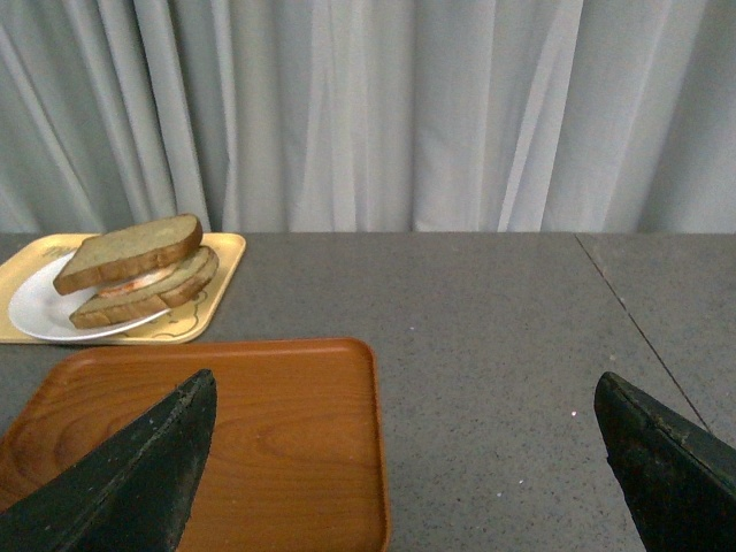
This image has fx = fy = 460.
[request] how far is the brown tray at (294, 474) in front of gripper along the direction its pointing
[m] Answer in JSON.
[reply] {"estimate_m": 0.152}
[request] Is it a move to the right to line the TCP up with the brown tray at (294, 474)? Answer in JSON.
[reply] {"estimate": false}
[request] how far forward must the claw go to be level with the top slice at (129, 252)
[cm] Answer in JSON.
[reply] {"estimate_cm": 34.3}
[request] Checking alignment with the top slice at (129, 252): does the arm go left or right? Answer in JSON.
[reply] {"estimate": "left"}
